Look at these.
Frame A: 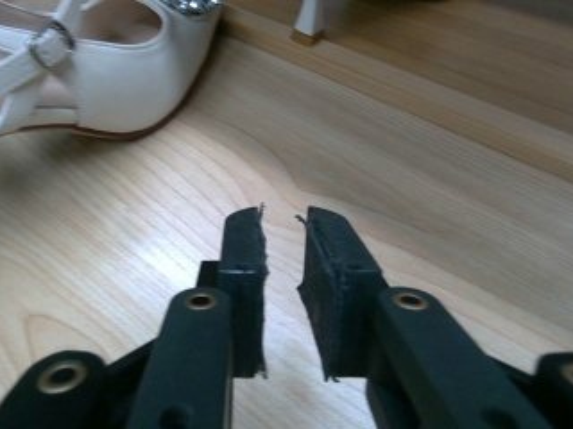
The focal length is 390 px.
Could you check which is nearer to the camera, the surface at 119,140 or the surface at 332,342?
Going with the surface at 332,342.

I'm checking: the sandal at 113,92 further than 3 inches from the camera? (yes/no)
Yes.

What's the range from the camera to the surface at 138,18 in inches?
7.8 inches from the camera.

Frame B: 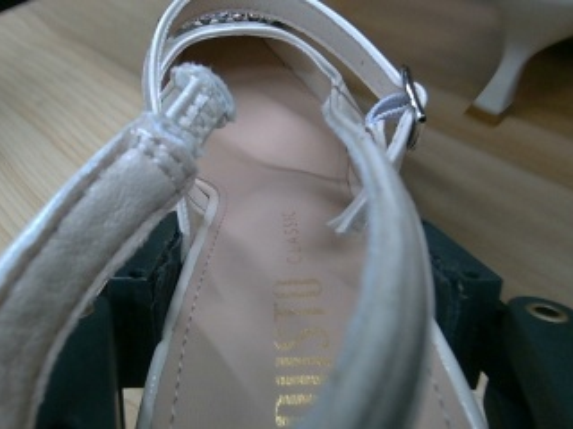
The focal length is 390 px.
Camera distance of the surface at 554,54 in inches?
9.7 inches from the camera.

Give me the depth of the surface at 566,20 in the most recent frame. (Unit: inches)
About 6.0 inches.

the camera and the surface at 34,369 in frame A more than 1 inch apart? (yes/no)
Yes.

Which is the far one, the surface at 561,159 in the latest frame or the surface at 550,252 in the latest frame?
Farther: the surface at 561,159 in the latest frame

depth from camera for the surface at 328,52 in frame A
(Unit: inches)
The depth is 9.3 inches.

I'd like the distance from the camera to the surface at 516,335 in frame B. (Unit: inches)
It's 2.7 inches away.

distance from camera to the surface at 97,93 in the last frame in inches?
The surface at 97,93 in the last frame sits about 9.7 inches away.

